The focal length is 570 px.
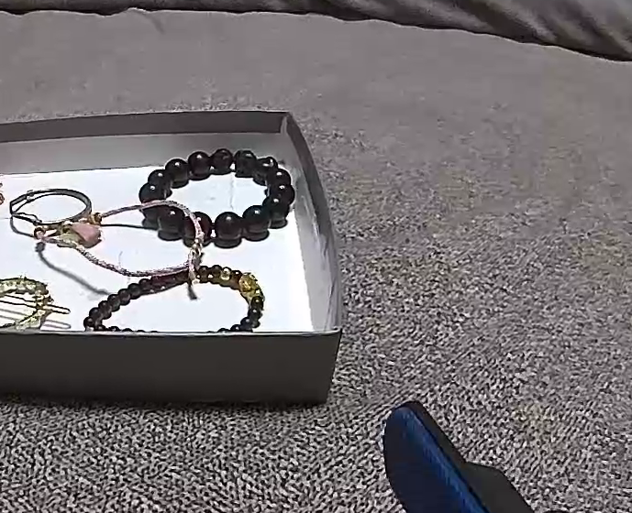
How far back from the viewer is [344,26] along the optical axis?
0.646m

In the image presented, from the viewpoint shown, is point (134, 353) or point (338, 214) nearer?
point (134, 353)

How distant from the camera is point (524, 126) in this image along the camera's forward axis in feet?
1.449

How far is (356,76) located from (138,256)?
31.3cm

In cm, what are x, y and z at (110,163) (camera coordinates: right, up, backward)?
(-12.4, 5.8, -32.7)

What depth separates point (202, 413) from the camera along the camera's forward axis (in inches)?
7.51

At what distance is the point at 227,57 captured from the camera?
1.720ft

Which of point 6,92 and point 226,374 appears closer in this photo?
point 226,374

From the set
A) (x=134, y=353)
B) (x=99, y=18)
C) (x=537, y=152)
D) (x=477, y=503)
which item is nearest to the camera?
(x=477, y=503)

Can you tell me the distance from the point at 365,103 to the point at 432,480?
0.386 m

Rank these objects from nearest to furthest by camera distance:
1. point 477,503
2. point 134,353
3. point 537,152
1. point 477,503
2. point 134,353
3. point 537,152

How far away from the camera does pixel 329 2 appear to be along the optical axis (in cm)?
67.8

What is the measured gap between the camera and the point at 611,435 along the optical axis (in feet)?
0.641

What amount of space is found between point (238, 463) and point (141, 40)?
0.516 m

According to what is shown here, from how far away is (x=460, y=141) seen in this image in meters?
0.402

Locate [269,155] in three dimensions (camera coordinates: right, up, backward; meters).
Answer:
(-0.027, 0.061, -0.336)

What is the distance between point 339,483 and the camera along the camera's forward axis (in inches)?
6.80

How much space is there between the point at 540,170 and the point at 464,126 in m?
0.078

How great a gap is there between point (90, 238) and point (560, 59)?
62.6cm

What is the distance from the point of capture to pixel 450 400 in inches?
8.11

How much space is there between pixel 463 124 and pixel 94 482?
1.226ft

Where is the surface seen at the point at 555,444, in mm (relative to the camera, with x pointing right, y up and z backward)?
(94, -68, -191)
